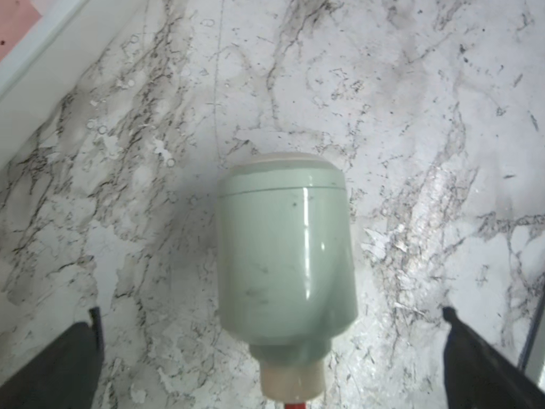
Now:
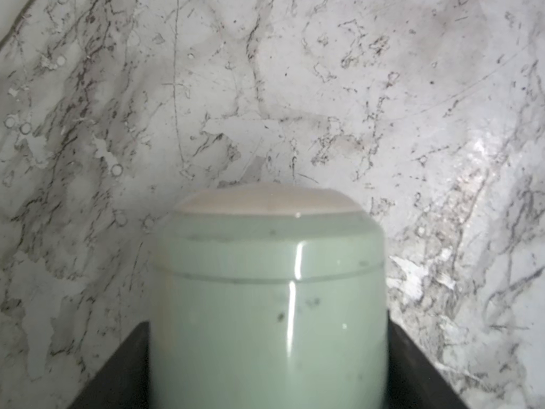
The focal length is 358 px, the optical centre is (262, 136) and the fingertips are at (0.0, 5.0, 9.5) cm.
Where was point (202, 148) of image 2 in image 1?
[234, 149]
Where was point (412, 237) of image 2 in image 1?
[378, 215]
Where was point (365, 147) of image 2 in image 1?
[347, 153]
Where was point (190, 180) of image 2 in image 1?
[224, 172]
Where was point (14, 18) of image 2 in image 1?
[102, 50]
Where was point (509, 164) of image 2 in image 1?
[441, 168]
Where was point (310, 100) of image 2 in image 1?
[310, 120]
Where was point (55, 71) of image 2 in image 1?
[126, 89]
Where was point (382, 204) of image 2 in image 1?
[359, 193]
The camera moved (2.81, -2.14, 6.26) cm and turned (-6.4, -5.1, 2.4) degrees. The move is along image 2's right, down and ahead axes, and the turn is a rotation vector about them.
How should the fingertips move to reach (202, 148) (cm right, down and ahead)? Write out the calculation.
Match in image 1: (234, 149)
Lens distortion: small
Corrected for the turn = (234, 149) rotated by (6.4, 5.1, -2.4) degrees = (266, 109)
Disparity in x = 266 - 202 = 64 px
Pixels from centre = 266 - 262 = 4 px
Depth = (focal length * move right - pixels from centre * move ahead) / disparity = (358 * 2.81 - 4 * 6.26) / 64 = (1005.98 - 25.04) / 64 = 980.94 / 64 = 15.3 cm
Right of the camera = (x - centre x) * depth / focal length = (202 - 262) * 15.3 / 358 = -2.6 cm
Down from the camera = (y - centre y) * depth / focal length = (148 - 136) * 15.3 / 358 = 0.5 cm
From the fingertips = (right, down, depth) - fingertips = (-2.6, 0.5, 15.3) - (0.0, 5.0, 9.5) = (-2.6, -4.5, 5.8) cm
Between the fingers? no
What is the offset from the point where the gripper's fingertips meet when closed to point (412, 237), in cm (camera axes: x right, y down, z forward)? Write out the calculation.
Match in image 1: (378, 215)
Lens distortion: small
Corrected for the turn = (378, 215) rotated by (6.4, 5.1, -2.4) degrees = (414, 170)
Disparity in y = 170 - 237 = -67 px
Pixels from centre = 170 - 136 = 34 px
Depth = (focal length * move down - pixels from centre * move ahead) / disparity = (358 * (-2.14) - 34 * 6.26) / (-67) = (-766.12 - 212.84) / (-67) = -978.96 / (-67) = 14.6 cm
Right of the camera ~ 6.1 cm
Down from the camera ~ 3.8 cm
From the fingertips = (right, down, depth) - fingertips = (6.1, 3.8, 14.6) - (0.0, 5.0, 9.5) = (6.1, -1.2, 5.1) cm
Between the fingers? no
